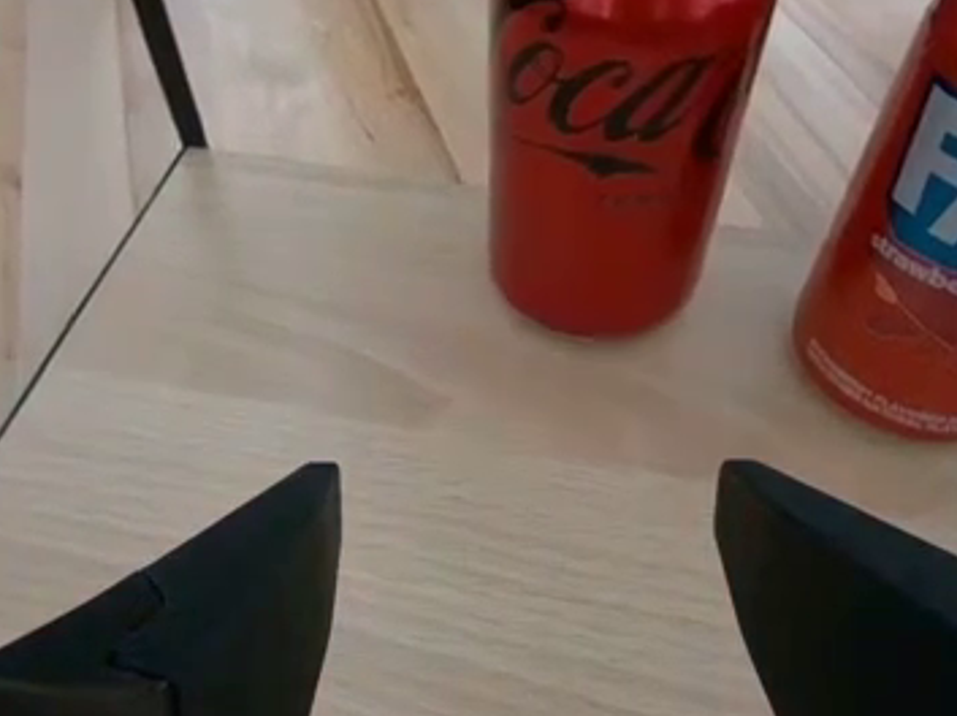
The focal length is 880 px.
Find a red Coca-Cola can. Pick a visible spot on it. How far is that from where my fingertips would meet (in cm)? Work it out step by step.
Where the fingertips would meet: at (543, 494), depth: about 10.9 cm
Red Coca-Cola can: at (630, 90), depth: about 19.4 cm
Ahead = object depth - fingertip depth = 19.4 - 10.9 = 8.5 cm
Right of the fingertips: about 2.7 cm
Down from the fingertips: about -7.4 cm
Straight-line distance = sqrt(ahead^2 + right^2 + down^2) = sqrt(8.5^2 + 2.7^2 + (-7.4)^2) = 11.6 cm
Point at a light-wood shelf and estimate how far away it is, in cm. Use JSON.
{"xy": [408, 500], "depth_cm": 23.2}
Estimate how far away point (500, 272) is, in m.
0.27
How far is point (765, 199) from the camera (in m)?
0.37
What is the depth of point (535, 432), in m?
0.24
